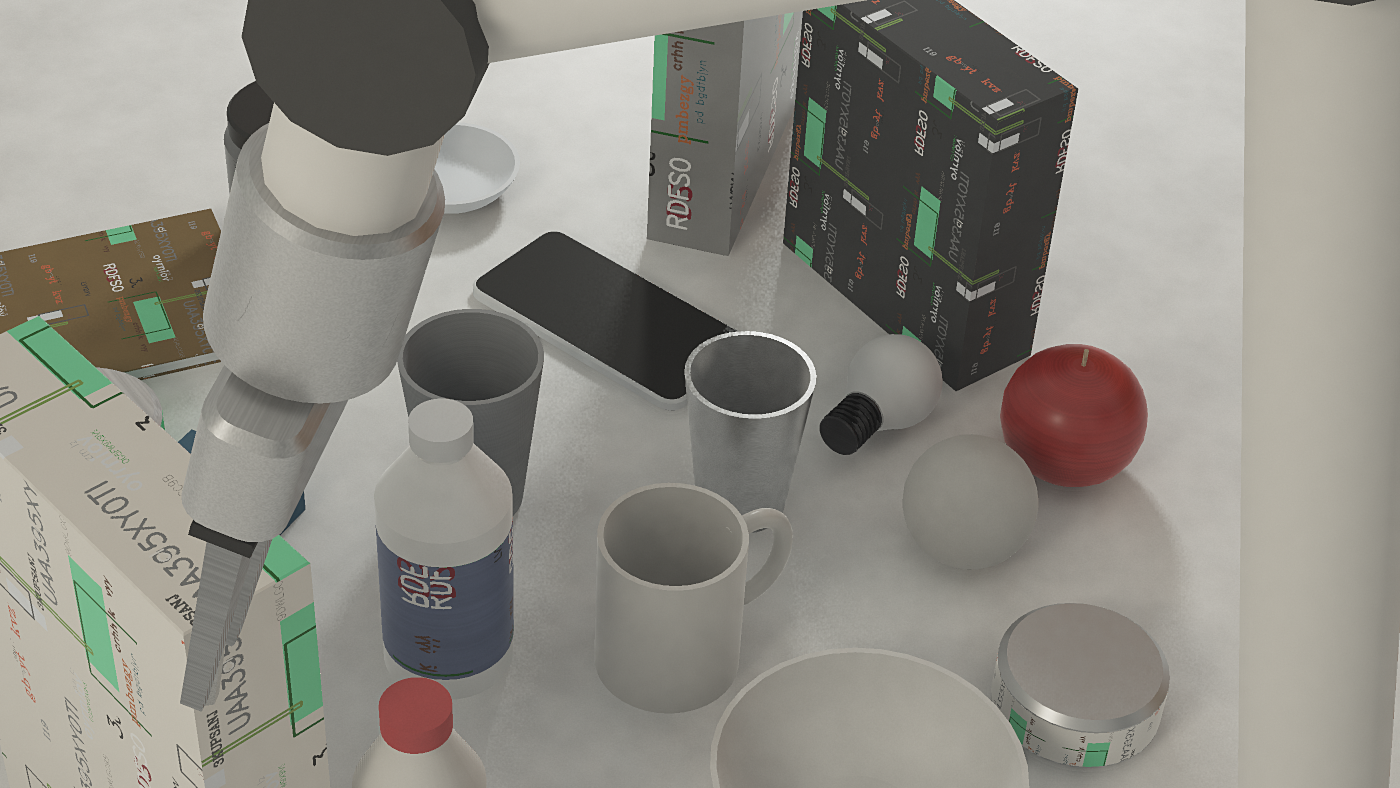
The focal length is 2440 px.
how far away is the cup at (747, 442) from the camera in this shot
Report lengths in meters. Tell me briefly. 1.25 m, roughly.
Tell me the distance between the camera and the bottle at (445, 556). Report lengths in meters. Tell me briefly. Looks like 1.14 m.
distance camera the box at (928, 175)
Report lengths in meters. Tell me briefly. 1.34 m from the camera.
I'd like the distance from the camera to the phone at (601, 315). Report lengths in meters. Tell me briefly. Roughly 1.42 m from the viewpoint.
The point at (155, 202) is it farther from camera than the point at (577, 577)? Yes
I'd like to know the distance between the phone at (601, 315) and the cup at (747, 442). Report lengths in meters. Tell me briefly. About 0.20 m.
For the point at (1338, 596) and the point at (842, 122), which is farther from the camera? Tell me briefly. The point at (842, 122) lies farther out.
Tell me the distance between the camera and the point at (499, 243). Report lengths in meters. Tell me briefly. About 1.48 m.
